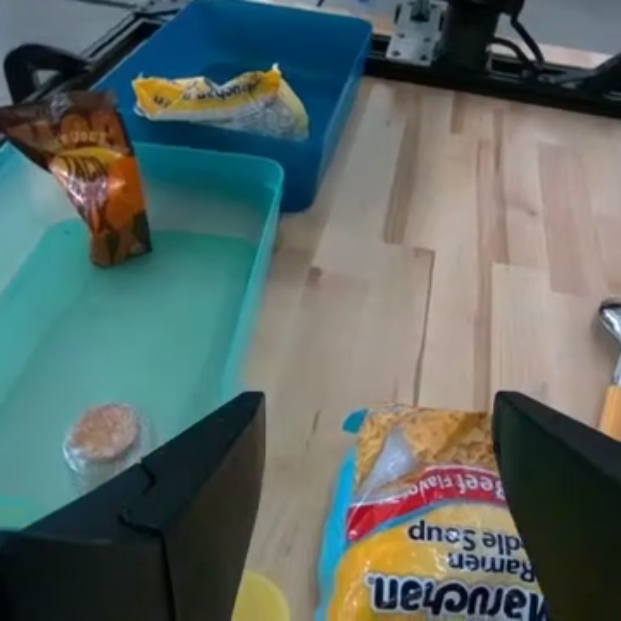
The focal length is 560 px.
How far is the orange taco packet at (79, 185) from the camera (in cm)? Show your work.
Physical size ~ 10.9 cm
Opposite edges: (48, 98), (108, 265)
Size in the image = sqrt((108 - 48)**2 + (265 - 98)**2) = 177 px
Depth = focal length * physical size / size in the image = 560 * 10.9 / 177 = 34.5 cm
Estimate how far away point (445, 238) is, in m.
0.442
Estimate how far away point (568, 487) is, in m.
0.078
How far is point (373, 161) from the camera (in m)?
0.510
